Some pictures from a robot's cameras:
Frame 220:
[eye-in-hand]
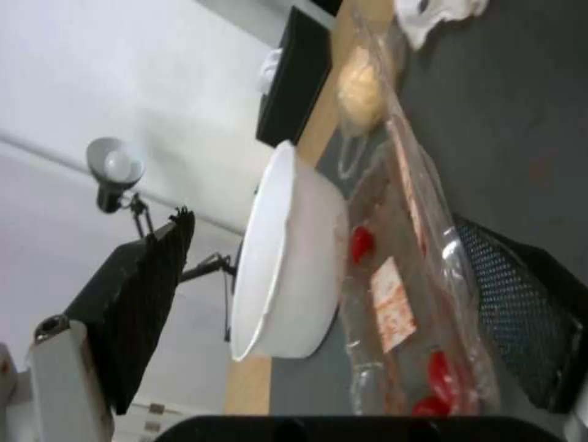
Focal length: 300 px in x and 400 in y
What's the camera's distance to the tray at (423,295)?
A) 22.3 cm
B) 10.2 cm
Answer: A)
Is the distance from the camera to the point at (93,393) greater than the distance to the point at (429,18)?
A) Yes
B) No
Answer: B)
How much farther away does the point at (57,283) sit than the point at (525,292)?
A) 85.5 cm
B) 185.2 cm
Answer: A)
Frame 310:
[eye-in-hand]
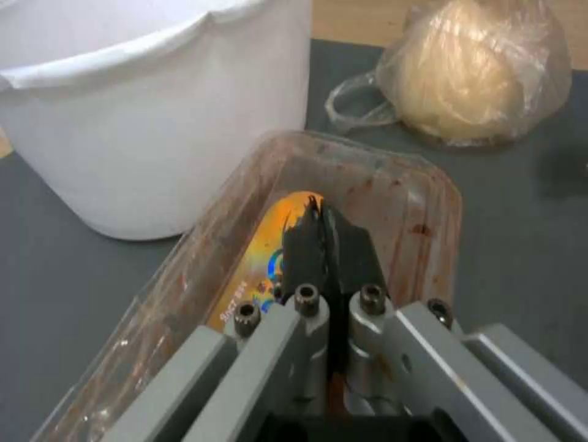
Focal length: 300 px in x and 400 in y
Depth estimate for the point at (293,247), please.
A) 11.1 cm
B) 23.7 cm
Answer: A)
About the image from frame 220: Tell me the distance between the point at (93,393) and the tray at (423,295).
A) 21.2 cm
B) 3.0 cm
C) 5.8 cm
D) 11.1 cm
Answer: A)
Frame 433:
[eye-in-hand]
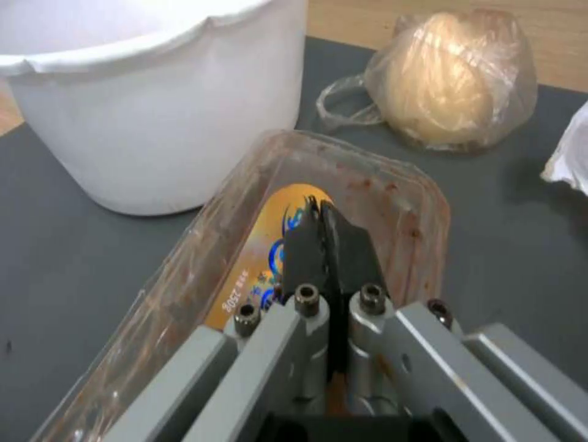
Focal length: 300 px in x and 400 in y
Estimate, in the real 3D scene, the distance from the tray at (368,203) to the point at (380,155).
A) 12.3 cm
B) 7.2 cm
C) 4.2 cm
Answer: C)
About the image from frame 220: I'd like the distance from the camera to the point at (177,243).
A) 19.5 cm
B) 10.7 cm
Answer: B)
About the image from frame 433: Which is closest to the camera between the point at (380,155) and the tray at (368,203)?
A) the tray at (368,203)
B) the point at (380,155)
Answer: A)
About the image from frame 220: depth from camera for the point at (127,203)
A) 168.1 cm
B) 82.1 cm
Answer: B)
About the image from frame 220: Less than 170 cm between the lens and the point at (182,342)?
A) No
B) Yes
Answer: B)
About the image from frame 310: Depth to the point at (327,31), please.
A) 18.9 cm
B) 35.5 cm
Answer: B)
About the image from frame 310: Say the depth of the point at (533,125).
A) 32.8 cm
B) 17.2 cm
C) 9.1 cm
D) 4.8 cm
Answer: B)
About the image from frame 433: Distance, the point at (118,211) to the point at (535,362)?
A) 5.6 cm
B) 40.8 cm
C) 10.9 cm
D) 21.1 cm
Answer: D)
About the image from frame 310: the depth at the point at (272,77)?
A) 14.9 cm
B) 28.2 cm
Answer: A)
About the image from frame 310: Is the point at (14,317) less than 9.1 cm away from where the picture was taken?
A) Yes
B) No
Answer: B)
